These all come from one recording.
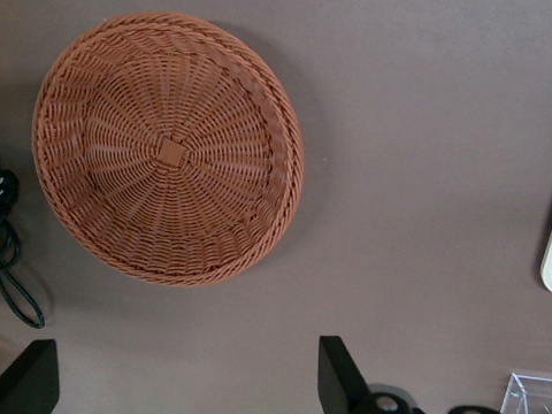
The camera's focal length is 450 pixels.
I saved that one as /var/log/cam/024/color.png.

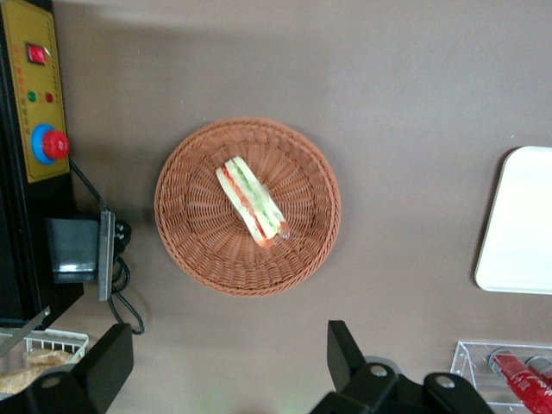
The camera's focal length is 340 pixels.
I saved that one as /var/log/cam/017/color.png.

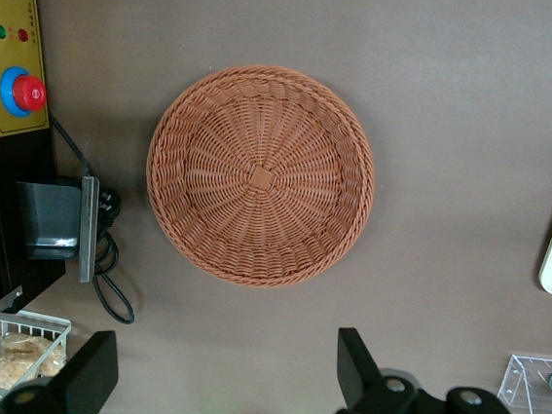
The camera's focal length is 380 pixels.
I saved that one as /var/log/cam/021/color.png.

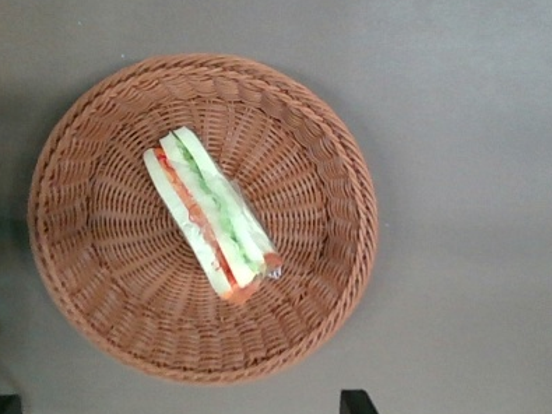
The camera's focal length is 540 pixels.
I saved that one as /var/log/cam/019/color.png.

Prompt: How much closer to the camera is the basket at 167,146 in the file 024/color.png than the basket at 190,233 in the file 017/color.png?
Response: 8.6 cm

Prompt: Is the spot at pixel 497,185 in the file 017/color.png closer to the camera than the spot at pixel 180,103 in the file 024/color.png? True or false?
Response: False

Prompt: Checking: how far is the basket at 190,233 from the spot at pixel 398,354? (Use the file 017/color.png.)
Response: 47.6 cm

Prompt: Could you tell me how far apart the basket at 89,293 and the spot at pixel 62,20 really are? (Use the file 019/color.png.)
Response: 24.0 cm

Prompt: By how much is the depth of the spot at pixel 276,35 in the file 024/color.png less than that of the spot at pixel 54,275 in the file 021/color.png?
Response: 11.8 cm

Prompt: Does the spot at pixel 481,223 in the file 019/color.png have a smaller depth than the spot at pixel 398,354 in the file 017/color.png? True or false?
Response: True

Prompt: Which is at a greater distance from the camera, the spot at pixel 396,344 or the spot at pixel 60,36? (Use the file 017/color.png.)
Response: The spot at pixel 396,344

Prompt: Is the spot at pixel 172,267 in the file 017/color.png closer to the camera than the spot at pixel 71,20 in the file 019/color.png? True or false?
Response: False

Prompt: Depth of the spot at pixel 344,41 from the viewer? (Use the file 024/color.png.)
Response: 44.9 cm

